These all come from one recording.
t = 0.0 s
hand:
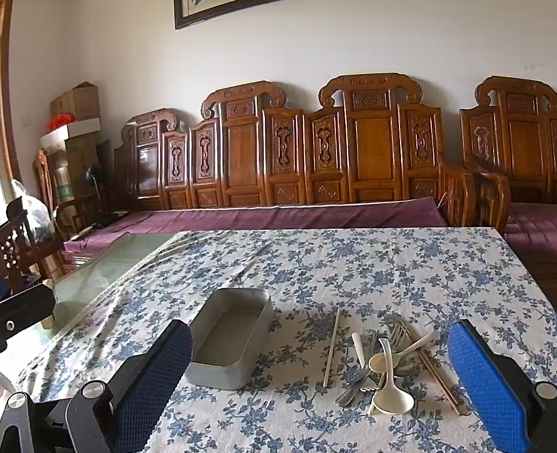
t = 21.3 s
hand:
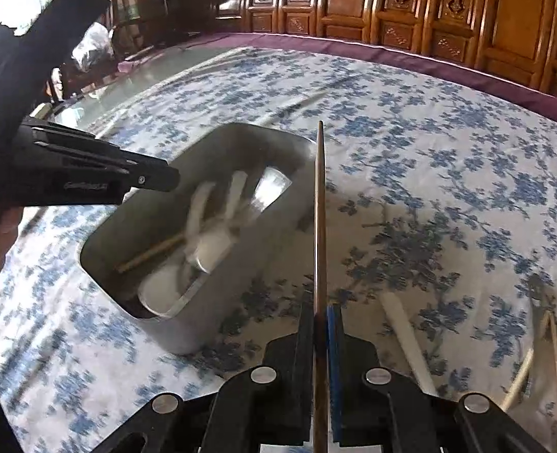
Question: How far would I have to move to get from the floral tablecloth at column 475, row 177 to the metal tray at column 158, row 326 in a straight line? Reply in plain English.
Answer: Just about 33.5cm.

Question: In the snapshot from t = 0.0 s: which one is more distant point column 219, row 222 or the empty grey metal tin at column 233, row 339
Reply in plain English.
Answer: The farther one is point column 219, row 222.

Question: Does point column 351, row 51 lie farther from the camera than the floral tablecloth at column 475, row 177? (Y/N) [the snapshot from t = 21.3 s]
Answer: Y

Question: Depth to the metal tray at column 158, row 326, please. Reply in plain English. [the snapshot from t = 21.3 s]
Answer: The camera is 17.0cm from the metal tray at column 158, row 326.

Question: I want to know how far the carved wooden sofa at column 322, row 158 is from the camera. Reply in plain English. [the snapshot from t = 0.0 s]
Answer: It's about 154.6cm away.

